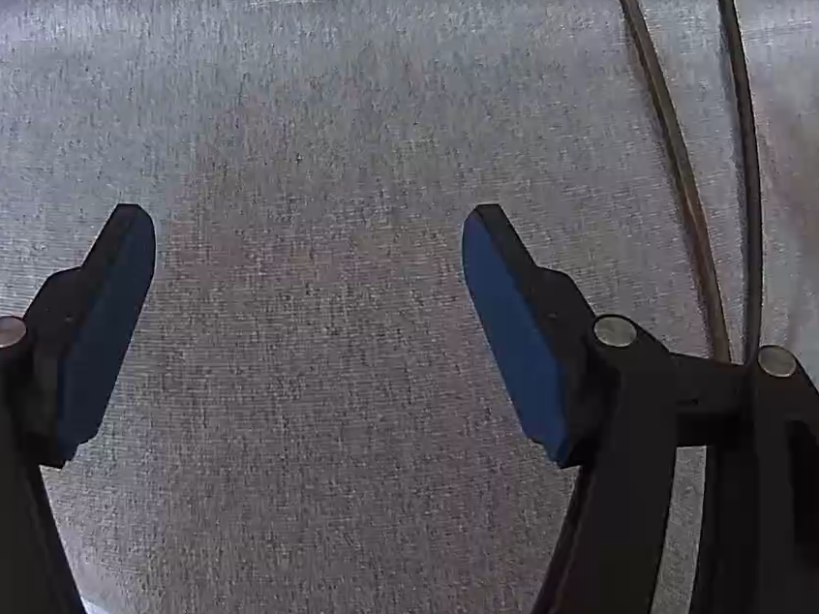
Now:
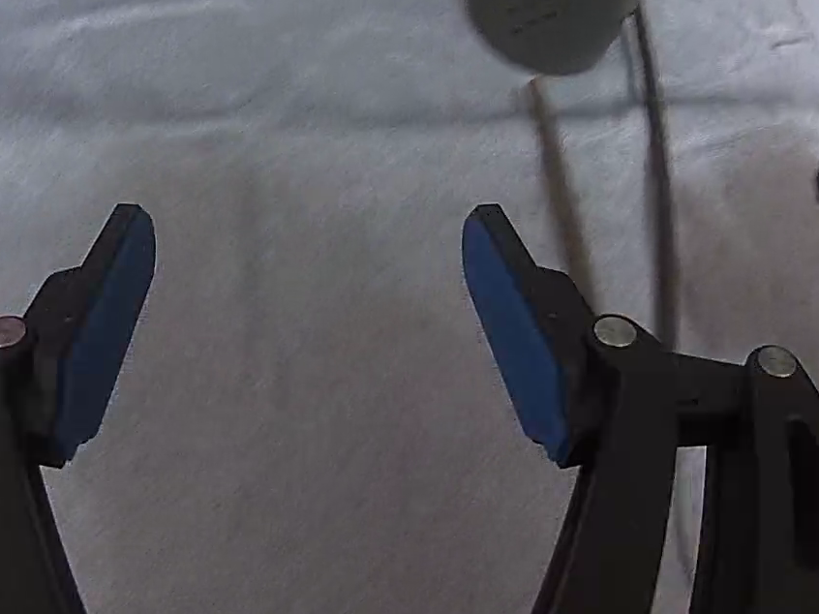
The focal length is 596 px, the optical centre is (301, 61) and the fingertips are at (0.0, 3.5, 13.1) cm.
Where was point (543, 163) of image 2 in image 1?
[626, 31]
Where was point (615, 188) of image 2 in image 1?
[694, 58]
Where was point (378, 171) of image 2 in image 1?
[479, 31]
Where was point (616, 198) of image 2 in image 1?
[695, 67]
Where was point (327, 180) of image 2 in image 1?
[433, 38]
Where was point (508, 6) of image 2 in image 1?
out of view
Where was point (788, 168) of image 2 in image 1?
out of view
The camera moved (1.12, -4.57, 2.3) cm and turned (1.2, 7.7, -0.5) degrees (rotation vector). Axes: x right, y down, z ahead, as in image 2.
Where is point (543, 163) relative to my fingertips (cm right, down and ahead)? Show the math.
Match in image 1: (626, 31)
Lens distortion: too large to triangulate
Estimated depth: about 21.6 cm
Right of the camera: about 9.4 cm
Down from the camera: about 4.0 cm
From the fingertips = (right, down, depth) - fingertips = (9.4, 4.0, 21.6) - (0.0, 3.5, 13.1) = (9.4, 0.5, 8.5) cm
Is that point where the fingertips would close? no
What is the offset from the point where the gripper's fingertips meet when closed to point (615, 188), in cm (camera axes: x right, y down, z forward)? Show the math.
Match in image 1: (694, 58)
Lens distortion: too large to triangulate
Estimated depth: about 21.1 cm
Right of the camera: about 12.6 cm
Down from the camera: about 5.1 cm
From the fingertips = (right, down, depth) - fingertips = (12.6, 5.1, 21.1) - (0.0, 3.5, 13.1) = (12.6, 1.6, 8.0) cm
Is that point where the fingertips would close? no
